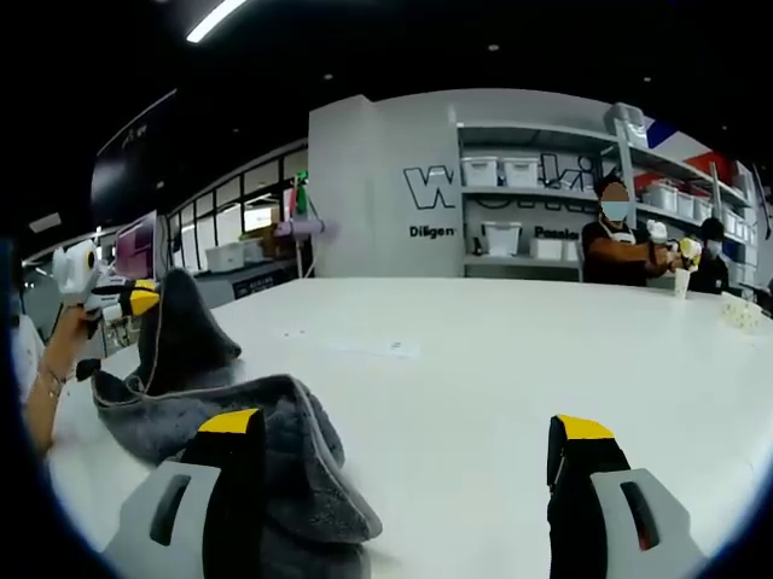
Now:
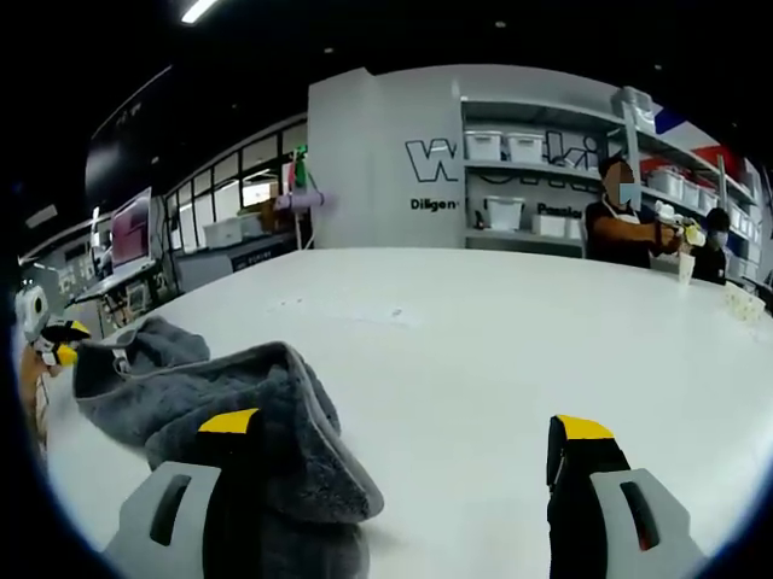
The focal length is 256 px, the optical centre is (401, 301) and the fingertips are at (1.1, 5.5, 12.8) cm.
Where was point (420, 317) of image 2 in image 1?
[420, 347]
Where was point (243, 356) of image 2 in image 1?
[251, 386]
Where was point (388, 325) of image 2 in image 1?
[388, 356]
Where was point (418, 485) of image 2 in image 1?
[416, 509]
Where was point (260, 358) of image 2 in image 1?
[267, 389]
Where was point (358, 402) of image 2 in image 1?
[360, 433]
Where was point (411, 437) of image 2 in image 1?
[409, 466]
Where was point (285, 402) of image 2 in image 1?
[293, 434]
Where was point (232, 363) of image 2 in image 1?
[241, 391]
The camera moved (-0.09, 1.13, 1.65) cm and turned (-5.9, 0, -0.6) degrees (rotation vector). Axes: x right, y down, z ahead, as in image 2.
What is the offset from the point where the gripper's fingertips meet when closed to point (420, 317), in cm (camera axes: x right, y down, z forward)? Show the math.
In image 1: (420, 347)
Lens distortion: small
Without the rotation = (420, 347) rotated by (5.9, 0, 0.6) degrees = (419, 320)
Parallax in y = 320 - 317 = 3 px, too small to triangulate
Depth ~ 38.5 cm
Right of the camera = (x - centre x) * depth / focal length = (420 - 401) * 38.5 / 256 = 2.9 cm
Down from the camera = (y - centre y) * depth / focal length = (317 - 301) * 38.5 / 256 = 2.4 cm
From the fingertips = (right, down, depth) - fingertips = (2.9, 2.4, 38.5) - (1.1, 5.5, 12.8) = (1.8, -3.1, 25.7) cm
Would the fingertips close on that exact spot? no
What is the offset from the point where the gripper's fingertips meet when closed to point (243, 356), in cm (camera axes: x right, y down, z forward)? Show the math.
In image 1: (251, 386)
Lens distortion: too large to triangulate
Depth ~ 17.4 cm
Right of the camera ~ -12.7 cm
Down from the camera ~ 4.4 cm
From the fingertips = (right, down, depth) - fingertips = (-12.7, 4.4, 17.4) - (1.1, 5.5, 12.8) = (-13.8, -1.1, 4.6) cm
Would the fingertips close on that exact spot? no
